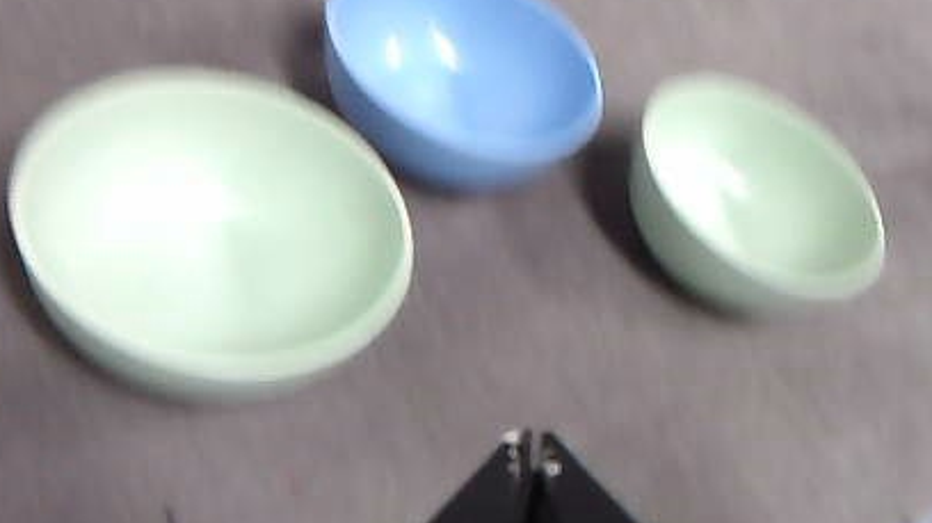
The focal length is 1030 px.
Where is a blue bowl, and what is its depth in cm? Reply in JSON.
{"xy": [462, 62], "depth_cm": 54.4}
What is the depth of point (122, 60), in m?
0.47
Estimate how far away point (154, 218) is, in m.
0.41
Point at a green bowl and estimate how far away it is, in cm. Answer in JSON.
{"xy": [211, 231], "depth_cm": 41.9}
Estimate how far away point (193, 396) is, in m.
0.36
